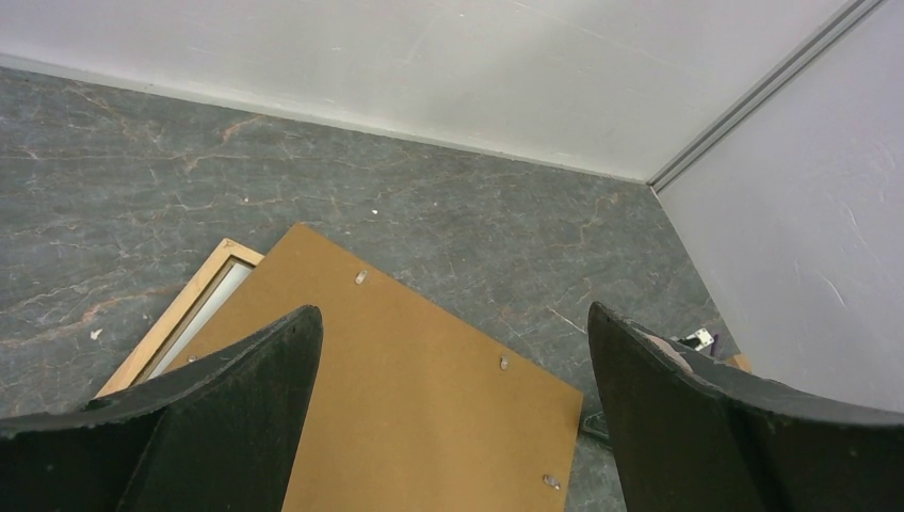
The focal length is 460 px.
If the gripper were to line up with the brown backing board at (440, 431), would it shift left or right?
The lateral correction needed for the brown backing board at (440, 431) is to the left.

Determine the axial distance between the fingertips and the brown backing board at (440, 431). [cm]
The gripper's remaining advance to be level with the brown backing board at (440, 431) is 8.1cm.

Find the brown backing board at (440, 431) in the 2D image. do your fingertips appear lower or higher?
In the 2D image, the fingertips appear higher than the brown backing board at (440, 431).

